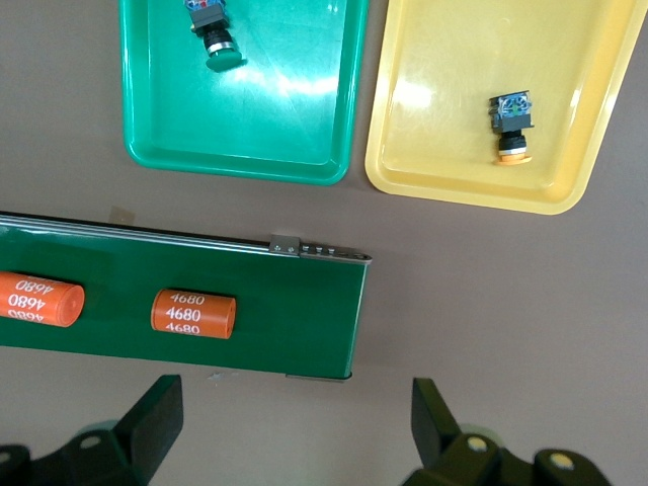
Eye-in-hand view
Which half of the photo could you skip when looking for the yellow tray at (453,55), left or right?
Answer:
Left
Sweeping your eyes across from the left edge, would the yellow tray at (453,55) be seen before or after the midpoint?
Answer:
After
